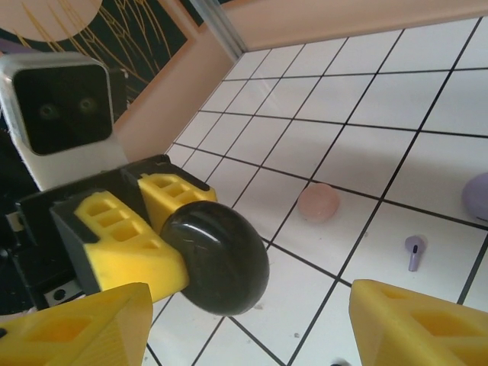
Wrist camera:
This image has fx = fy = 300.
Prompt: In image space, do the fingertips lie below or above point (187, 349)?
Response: above

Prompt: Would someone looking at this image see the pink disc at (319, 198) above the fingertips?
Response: yes

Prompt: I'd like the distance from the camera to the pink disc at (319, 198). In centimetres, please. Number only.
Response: 35.9

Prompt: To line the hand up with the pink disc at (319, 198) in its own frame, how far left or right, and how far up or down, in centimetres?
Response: right 8.7 / down 10.1

